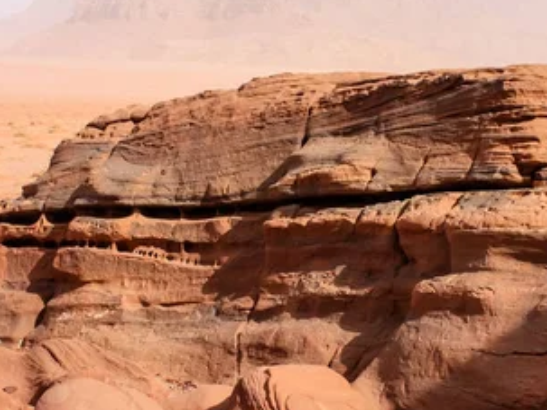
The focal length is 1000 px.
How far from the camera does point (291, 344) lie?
746 cm

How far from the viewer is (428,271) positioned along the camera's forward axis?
6.93 meters

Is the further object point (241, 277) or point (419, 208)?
point (241, 277)

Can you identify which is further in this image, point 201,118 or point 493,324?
point 201,118

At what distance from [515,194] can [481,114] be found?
2.32ft

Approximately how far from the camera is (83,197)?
32.4 feet

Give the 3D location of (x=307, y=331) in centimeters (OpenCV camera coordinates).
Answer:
(26, 94, 745)

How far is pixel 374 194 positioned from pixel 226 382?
6.08 ft

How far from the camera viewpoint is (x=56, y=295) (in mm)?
9653

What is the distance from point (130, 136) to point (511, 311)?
5.03 metres

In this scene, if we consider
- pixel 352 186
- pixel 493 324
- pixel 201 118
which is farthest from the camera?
pixel 201 118

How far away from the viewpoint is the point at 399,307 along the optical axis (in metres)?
7.08

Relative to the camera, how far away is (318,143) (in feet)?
26.8

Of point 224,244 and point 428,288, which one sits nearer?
point 428,288

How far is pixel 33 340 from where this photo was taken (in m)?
9.29

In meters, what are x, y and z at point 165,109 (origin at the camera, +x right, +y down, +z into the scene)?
(-1.05, -0.93, 9.86)

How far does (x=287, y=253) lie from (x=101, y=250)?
7.30ft

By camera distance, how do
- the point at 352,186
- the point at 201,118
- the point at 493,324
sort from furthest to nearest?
the point at 201,118 > the point at 352,186 > the point at 493,324

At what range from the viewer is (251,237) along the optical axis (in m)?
8.39

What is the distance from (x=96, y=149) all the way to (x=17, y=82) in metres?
66.7

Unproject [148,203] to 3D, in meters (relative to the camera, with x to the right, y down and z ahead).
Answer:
(-1.13, -0.02, 9.24)

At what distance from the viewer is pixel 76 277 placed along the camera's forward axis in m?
9.44

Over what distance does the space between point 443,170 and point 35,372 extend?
3.65 m
